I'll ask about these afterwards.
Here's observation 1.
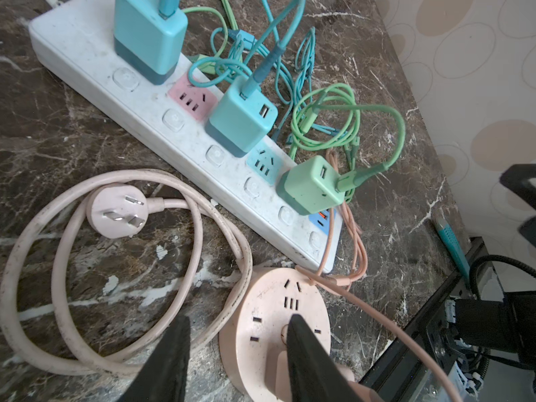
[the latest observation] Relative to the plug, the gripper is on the right.
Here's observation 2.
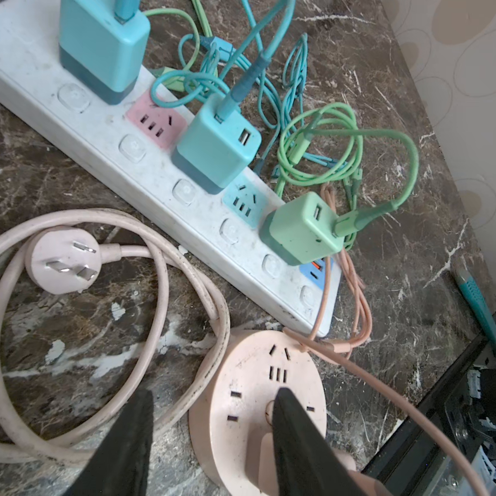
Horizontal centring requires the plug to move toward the right.
